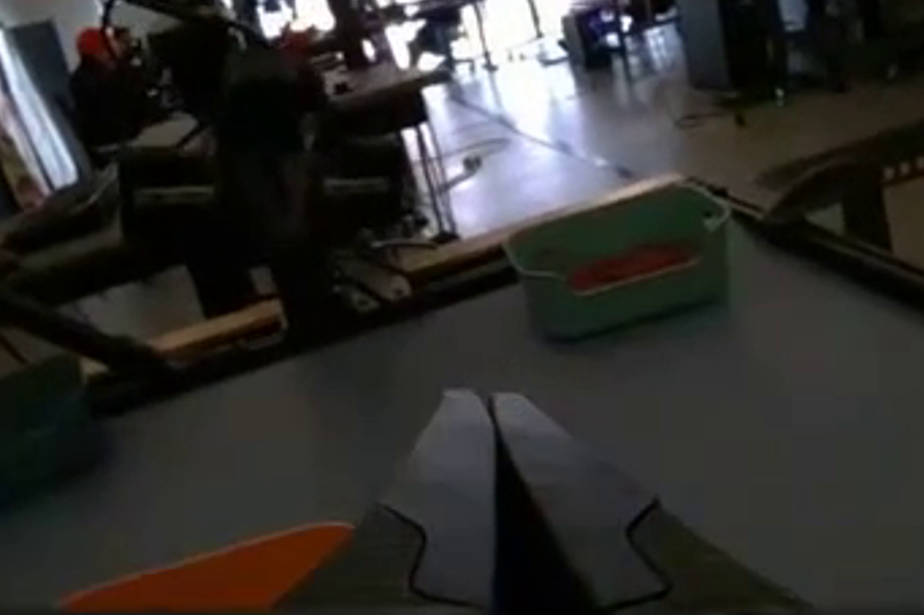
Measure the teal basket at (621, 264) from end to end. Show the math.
True size ≈ 14.8 cm
Opposite edges: (523, 289), (727, 235)
Size in the image = √((727 - 523)² + (289 - 235)²) = 211 px
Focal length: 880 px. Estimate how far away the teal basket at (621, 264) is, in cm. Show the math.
Distance = focal length · true size / size in the image = 880 · 14.8 / 211 = 61.7 cm
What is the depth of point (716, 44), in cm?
434.2
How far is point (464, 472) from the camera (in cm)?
8.2
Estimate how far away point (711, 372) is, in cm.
53.9
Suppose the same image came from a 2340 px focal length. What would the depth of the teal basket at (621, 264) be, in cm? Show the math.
Distance = focal length · true size / size in the image = 2340 · 14.8 / 211 = 164.1 cm
